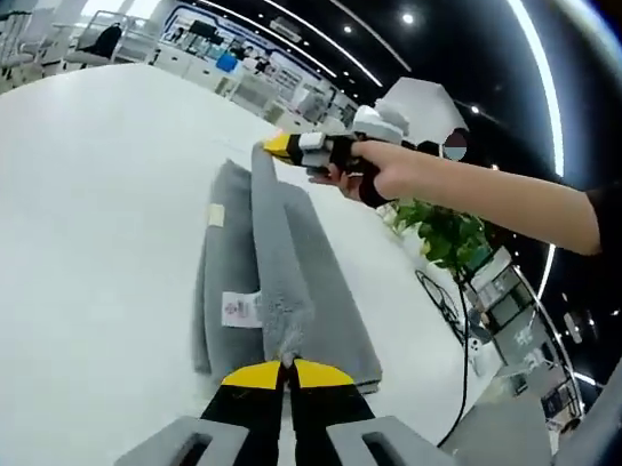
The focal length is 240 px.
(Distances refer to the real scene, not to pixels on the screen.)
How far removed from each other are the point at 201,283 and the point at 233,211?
0.122 m

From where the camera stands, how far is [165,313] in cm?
14.1

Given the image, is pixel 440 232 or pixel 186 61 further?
pixel 186 61

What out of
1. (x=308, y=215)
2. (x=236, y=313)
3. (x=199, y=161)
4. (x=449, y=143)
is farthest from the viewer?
(x=449, y=143)

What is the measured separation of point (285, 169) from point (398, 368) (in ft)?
1.630

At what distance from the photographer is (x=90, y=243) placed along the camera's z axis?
127 mm

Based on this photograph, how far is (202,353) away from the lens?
13.9cm

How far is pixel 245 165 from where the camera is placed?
442 mm

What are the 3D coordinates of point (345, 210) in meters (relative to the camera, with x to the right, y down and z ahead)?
(0.098, -0.063, 0.676)

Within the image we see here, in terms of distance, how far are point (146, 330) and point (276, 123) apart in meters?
2.803

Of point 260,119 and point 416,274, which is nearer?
point 416,274

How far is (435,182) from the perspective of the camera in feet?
0.736

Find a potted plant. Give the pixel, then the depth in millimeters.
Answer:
(445, 230), 744 millimeters

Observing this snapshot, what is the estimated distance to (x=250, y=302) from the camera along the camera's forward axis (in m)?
0.192

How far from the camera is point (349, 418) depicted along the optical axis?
0.058 metres

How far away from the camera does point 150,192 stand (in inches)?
8.45

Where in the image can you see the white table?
[68, 201]

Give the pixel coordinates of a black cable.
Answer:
(465, 362)

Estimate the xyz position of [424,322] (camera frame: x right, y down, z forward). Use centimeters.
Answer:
(25.9, 19.6, 47.6)

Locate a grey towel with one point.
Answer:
[286, 260]

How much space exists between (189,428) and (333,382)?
0.188 ft
